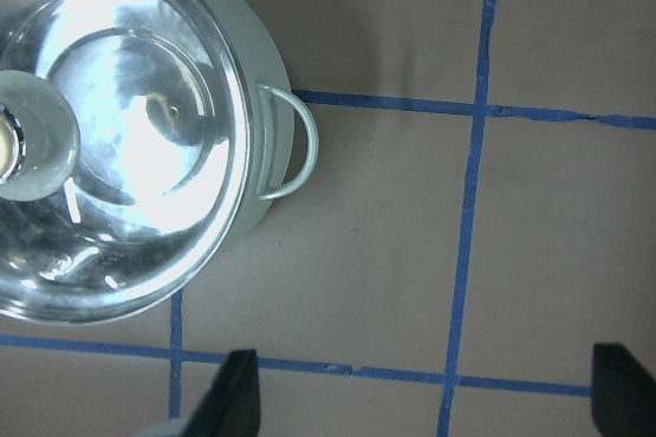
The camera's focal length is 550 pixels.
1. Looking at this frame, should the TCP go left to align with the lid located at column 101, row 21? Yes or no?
yes
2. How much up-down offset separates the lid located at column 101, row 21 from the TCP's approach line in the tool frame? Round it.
up: 0.14 m
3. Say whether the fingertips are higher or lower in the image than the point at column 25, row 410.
higher
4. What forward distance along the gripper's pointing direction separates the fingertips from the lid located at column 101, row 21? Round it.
0.25 m
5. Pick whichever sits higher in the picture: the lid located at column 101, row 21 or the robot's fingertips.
the lid located at column 101, row 21
